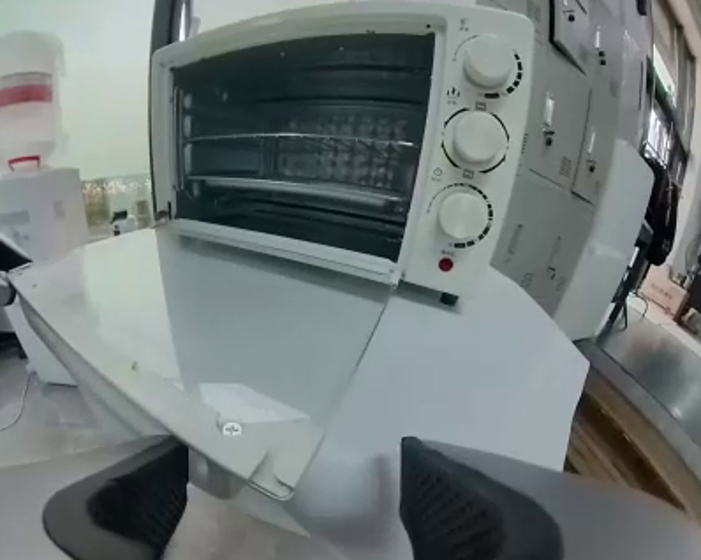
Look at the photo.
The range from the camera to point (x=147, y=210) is 42.2 inches.
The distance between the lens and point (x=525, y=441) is 5.5 inches.
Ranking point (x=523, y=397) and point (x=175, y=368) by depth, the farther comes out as point (x=523, y=397).
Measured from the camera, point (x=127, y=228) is 34.8 inches away.
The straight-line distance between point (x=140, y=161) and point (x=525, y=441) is 59.0 inches.
